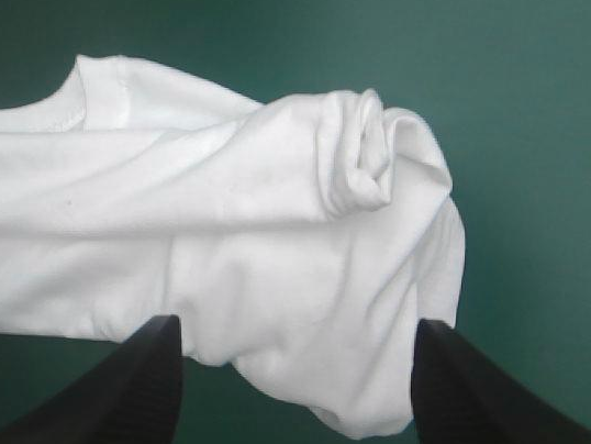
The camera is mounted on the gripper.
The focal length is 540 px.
Considering only straight-line distance, is the teal-green cover at column 534, row 85 within 0.26 m of the gripper's fingertips? Yep.
To open up space between the gripper and the ribbed neckline at column 67, row 112, which way should the gripper move sideways? Right.
Quick one: down or up in the image to get the gripper lined up with the ribbed neckline at column 67, row 112? Up.
